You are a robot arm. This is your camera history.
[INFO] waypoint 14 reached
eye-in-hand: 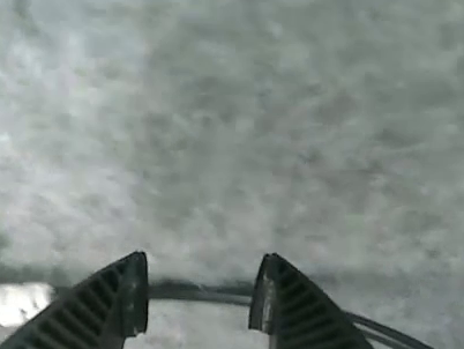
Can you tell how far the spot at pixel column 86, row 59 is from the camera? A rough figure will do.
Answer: 5 inches
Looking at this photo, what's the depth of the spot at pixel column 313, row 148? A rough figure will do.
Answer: 5 inches
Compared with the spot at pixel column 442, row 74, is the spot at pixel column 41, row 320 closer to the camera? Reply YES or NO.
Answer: YES
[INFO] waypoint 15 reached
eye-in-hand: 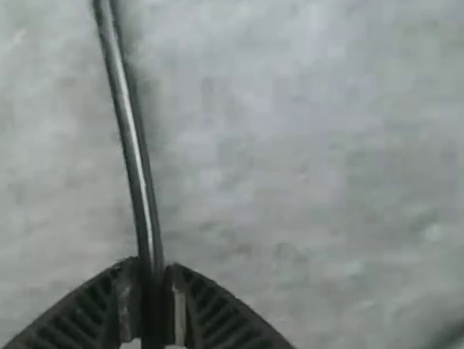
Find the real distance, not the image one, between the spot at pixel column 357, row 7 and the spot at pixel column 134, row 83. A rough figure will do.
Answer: 2 inches
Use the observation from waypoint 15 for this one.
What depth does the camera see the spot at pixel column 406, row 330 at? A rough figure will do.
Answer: 6 inches
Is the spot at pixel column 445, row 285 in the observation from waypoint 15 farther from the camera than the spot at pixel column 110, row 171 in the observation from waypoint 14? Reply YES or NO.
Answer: YES
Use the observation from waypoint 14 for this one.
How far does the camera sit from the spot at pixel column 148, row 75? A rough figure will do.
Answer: 5 inches
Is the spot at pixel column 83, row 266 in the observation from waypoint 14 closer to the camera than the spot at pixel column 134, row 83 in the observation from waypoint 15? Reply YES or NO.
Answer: NO
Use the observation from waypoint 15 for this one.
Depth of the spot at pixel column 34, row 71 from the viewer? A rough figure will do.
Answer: 4 inches
